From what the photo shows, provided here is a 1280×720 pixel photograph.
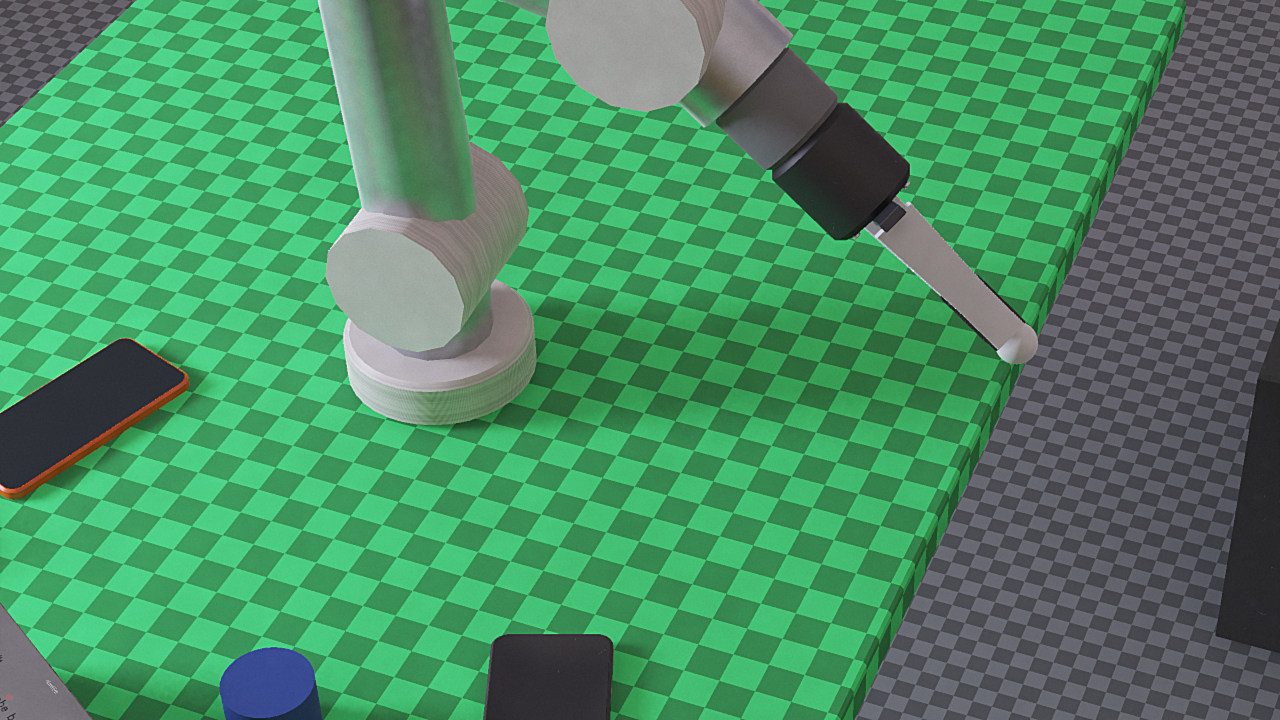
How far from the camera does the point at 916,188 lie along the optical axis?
1702 millimetres

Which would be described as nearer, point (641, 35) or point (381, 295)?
point (641, 35)

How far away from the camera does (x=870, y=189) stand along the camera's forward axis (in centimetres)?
134.6

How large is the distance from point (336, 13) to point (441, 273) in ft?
0.552

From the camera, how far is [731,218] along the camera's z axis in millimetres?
1683

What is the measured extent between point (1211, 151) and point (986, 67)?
1462mm

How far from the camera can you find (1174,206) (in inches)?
122.25

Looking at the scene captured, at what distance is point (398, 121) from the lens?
1.414 m

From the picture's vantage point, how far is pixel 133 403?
154.5cm

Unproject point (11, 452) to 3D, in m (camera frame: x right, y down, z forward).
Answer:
(-0.384, 0.057, 1.514)

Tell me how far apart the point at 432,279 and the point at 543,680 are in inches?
10.03

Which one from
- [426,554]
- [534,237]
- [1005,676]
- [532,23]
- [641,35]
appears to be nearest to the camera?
[641,35]

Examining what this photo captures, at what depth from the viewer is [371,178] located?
4.749ft

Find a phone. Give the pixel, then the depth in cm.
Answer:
(82, 413), 154.0 cm

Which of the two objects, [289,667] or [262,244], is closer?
[289,667]

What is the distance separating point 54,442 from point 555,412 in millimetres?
308

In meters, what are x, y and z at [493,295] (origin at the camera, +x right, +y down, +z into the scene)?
(-0.093, -0.041, 1.572)

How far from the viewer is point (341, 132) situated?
1.778m
